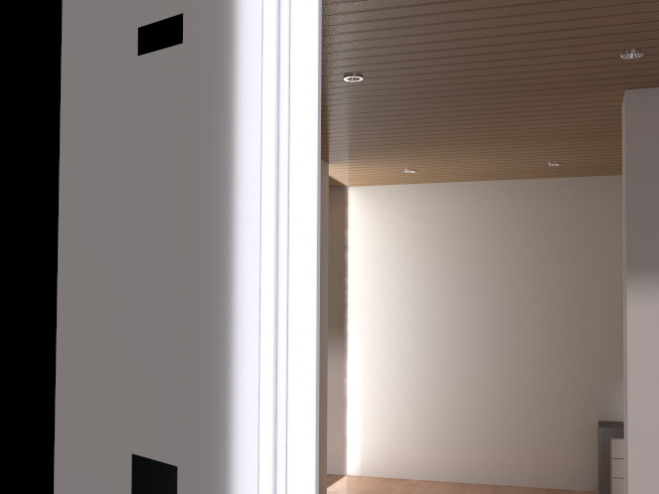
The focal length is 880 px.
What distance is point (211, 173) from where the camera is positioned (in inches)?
70.7

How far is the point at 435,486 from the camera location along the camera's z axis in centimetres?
765

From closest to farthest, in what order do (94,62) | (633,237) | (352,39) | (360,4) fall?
(94,62) < (360,4) < (352,39) < (633,237)

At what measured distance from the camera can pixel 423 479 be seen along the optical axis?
7.95 meters

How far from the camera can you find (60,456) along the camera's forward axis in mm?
1838

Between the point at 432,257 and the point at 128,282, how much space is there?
6.42m

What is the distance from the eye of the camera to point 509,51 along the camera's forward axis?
423 centimetres

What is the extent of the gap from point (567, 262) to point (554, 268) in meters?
0.12

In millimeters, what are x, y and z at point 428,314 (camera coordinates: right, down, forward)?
(901, 618, 8067)

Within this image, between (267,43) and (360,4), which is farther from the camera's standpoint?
(360,4)

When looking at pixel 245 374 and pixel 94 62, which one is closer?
pixel 245 374

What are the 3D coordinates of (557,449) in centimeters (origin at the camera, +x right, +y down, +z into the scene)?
(196, 176, 767)

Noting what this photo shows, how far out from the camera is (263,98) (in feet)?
5.85

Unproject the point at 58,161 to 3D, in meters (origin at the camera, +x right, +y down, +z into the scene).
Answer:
(-0.59, -0.19, 1.89)

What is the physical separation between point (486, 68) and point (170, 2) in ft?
9.51

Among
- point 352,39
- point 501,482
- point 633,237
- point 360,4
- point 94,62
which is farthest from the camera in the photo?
point 501,482

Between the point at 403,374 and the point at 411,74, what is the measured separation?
405cm

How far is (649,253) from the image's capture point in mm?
4831

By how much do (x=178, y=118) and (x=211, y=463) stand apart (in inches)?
27.9

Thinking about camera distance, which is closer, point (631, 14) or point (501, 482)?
point (631, 14)

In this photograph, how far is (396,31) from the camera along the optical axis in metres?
3.93

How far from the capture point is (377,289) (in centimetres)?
821

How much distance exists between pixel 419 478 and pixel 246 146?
21.9 feet
